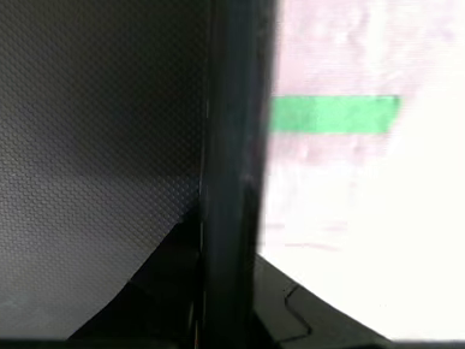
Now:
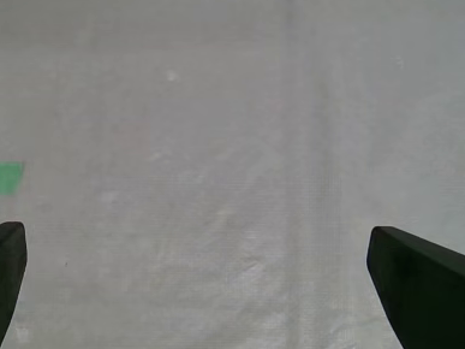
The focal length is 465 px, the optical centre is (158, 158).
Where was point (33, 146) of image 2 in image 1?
[413, 75]
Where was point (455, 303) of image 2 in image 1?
on the gripper
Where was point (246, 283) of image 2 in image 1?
out of view
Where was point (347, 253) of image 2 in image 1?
out of view
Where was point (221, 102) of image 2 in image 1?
out of view
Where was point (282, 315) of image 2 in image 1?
out of view
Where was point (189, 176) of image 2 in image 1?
out of view
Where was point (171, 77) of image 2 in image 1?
out of view
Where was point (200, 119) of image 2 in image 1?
out of view
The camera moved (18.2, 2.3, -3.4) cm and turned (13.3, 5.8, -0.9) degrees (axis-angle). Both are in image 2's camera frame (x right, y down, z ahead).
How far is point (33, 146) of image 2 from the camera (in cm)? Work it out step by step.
In image 1: (413, 75)
Lens distortion: small
Without the rotation = (413, 75) rotated by (-13.3, -5.8, 0.9) degrees = (352, 189)
Disparity in x = 352 − 33 = 319 px
Pixels from centre = 352 − 158 = 194 px
Depth = (focal length × move right − pixels from centre × move ahead) ÷ disparity = (465 × 18.2 − 194 × (-3.4)) ÷ 319 = (8463 − (-659.6)) ÷ 319 = 9122.6 ÷ 319 = 28.6 cm
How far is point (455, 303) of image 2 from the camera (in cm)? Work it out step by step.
In image 1: it moves with the camera, so can't triangulate
Estimated depth ≈ 7.9 cm
